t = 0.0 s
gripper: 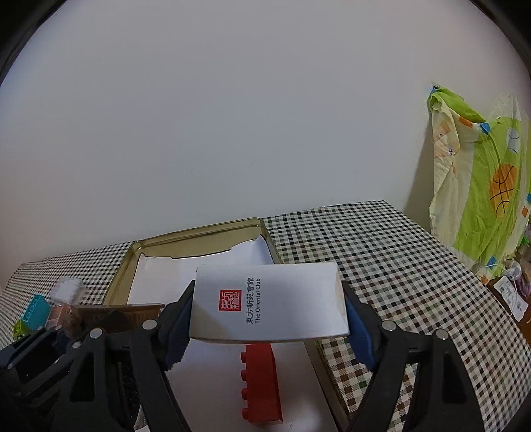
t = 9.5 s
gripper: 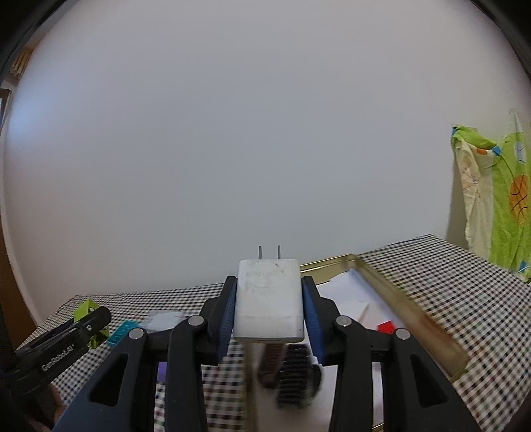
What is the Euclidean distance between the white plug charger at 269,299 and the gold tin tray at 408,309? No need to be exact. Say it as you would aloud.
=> Two hundred two millimetres
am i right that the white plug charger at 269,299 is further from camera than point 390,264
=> Nope
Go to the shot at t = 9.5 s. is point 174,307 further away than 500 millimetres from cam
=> Nope
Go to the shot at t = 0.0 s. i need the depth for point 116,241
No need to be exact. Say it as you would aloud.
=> Three hundred fifty-nine millimetres
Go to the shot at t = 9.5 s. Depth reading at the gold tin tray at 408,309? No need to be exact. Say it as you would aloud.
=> One hundred ninety-two millimetres
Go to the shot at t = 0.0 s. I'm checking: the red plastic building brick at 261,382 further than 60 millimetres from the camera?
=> Yep
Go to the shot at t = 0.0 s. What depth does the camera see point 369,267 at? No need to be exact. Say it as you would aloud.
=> Two hundred forty-seven millimetres
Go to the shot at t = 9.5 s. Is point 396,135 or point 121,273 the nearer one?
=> Point 396,135
